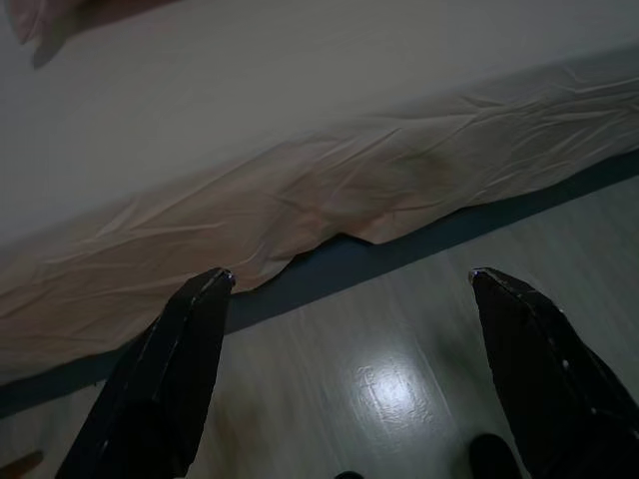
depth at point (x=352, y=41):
42.4 cm
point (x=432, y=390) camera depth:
69.2 cm
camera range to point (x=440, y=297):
75.5 cm
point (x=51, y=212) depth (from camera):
39.9 cm
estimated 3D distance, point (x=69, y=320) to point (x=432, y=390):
56.1 cm
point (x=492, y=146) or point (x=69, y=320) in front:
point (x=492, y=146)
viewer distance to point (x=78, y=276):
45.0 cm
